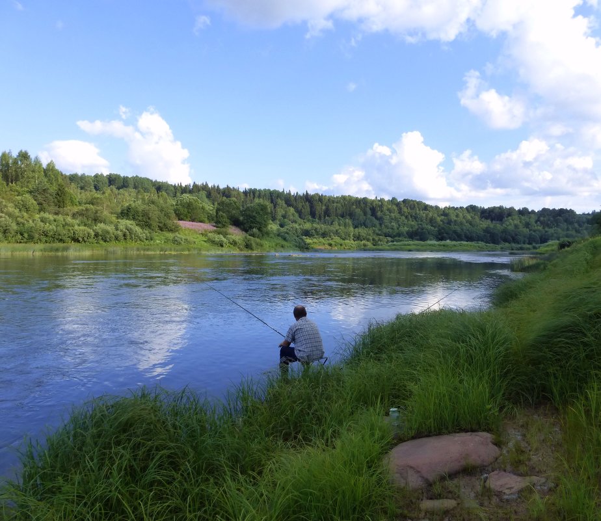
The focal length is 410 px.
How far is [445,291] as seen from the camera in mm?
23766

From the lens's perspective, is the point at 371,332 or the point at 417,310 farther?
the point at 417,310

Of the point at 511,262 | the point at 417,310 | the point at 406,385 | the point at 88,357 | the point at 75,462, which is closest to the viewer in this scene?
the point at 75,462

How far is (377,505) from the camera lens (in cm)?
350

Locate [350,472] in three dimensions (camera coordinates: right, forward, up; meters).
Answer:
(0.45, 3.67, -1.92)

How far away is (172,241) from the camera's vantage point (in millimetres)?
65438

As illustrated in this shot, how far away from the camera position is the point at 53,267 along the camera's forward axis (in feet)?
104

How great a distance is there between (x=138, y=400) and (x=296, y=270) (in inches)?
1295

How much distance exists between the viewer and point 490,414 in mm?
4891

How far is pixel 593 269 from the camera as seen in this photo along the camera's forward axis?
1530 cm

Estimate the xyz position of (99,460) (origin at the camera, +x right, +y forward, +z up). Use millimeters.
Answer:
(-2043, 4141, -2033)

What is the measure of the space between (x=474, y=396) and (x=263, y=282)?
22864mm

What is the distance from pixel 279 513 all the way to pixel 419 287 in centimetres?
2377

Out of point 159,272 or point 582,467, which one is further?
point 159,272

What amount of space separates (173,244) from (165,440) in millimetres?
62819

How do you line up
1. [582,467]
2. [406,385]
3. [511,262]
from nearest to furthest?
[582,467]
[406,385]
[511,262]

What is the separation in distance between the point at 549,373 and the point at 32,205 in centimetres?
7112

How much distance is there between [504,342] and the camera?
6.33 m

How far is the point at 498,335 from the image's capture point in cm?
641

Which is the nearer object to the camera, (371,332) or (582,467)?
(582,467)

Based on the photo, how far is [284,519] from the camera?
329cm

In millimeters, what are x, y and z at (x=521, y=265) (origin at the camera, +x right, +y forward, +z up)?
(21330, 39281, -440)

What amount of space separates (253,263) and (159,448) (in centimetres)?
4178
